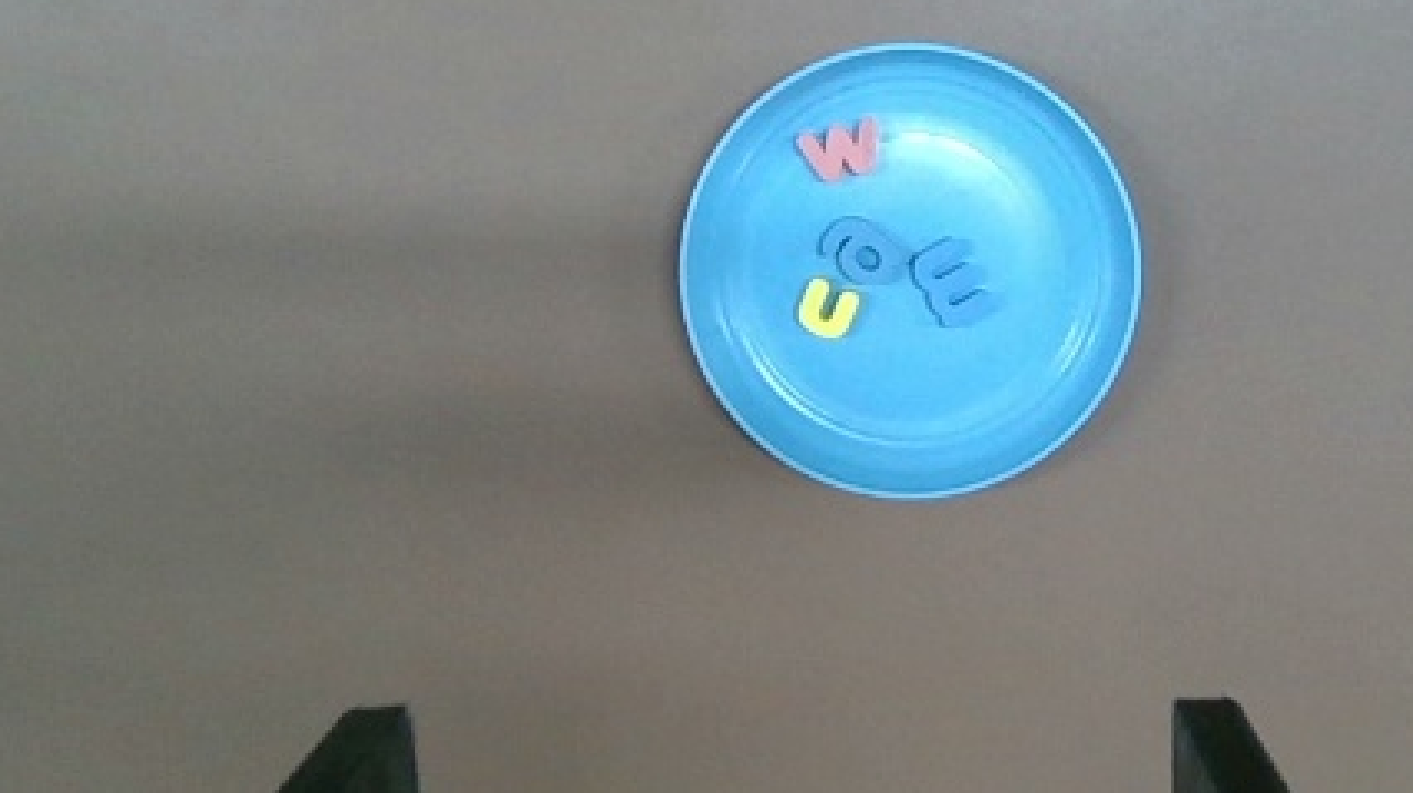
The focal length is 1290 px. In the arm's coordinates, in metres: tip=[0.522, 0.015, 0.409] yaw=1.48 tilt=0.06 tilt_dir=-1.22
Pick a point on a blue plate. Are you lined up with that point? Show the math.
Blue plate: at (910, 267)
Spot straight below the gripper: (902, 256)
Gap right in the image ≈ 0.003 m
Gap up in the image ≈ -0.005 m
Image right, in the arm's axes = (cos(yaw), sin(yaw)) = (cos(1.48), sin(1.48)) = (0.091, 0.996)
Image up, in the arm's axes = (-sin(yaw), cos(yaw)) = (-0.996, 0.091)
Move = gap right × image right + gap up × image up = 0.003 × (0.091, 0.996) + (-0.005) × (-0.996, 0.091) = (0.005, 0.003) m
Target = tip + move = (0.522, 0.015) + (0.005, 0.003) = (0.527, 0.018) m
Length of the move = √(0.005² + 0.003²) = 0.006 m
Lined up (within 0.02 m)? 0.006 < 0.02, so yes
